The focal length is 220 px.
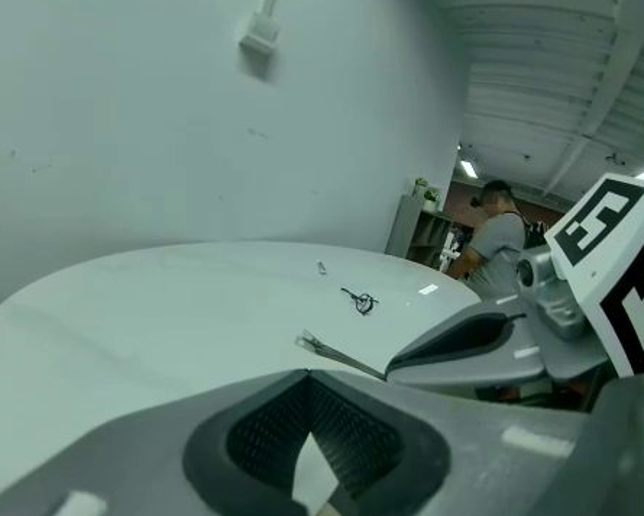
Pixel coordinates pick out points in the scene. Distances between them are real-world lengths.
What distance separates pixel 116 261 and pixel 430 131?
5.521ft

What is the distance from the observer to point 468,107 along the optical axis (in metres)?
2.219

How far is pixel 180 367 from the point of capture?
0.188m

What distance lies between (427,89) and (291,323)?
1.512 m

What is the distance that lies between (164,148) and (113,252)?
275mm

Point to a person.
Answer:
(498,229)

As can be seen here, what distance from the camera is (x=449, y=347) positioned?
0.482ft

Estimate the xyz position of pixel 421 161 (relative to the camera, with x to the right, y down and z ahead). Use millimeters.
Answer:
(649, -619, 1290)

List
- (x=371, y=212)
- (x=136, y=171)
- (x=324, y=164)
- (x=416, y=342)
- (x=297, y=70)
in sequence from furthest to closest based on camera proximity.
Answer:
(x=371, y=212)
(x=324, y=164)
(x=297, y=70)
(x=136, y=171)
(x=416, y=342)

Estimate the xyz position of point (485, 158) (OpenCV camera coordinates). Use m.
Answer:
(3.273, -1.968, 3.619)

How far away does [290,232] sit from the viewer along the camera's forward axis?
762mm

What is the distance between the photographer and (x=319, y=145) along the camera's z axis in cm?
70.6

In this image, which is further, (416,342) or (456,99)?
(456,99)

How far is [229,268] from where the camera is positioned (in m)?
0.439

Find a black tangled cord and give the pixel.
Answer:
(359, 302)

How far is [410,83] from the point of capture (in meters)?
0.931

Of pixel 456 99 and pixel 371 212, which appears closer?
pixel 371 212

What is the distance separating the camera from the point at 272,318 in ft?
1.047

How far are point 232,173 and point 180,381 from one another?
0.520 meters
